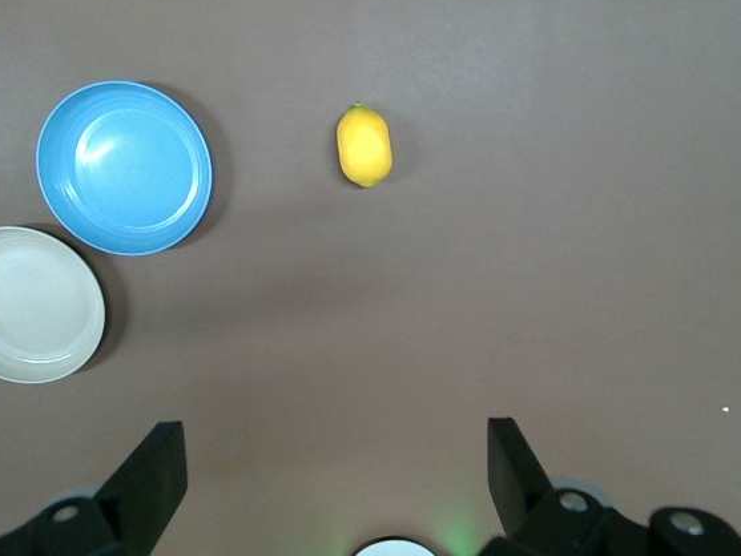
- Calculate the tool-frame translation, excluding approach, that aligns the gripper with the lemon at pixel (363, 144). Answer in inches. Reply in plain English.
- The sideways and vertical offset from the gripper's axis to the lemon at pixel (363, 144) is 0.3 inches to the right and 4.5 inches up.
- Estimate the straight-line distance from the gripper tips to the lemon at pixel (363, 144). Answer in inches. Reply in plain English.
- The distance separating the lemon at pixel (363, 144) from the fingertips is 16.4 inches.
